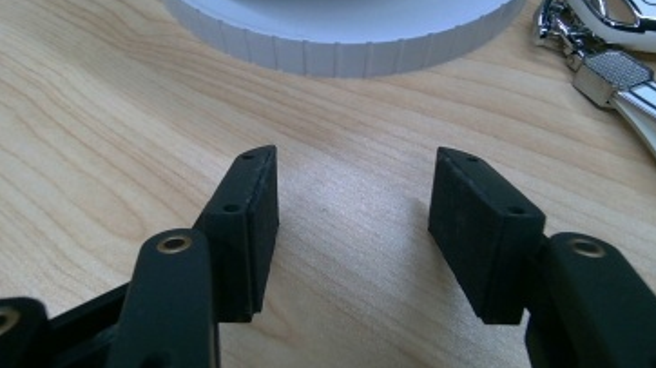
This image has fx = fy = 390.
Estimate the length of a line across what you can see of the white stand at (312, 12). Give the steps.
Physical size ≈ 12.7 cm
Edges: (171, 12), (517, 12)
Size in the image = 517 - 171 = 346 px
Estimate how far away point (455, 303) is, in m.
0.099
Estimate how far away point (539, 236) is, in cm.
6.8
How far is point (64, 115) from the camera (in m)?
0.128
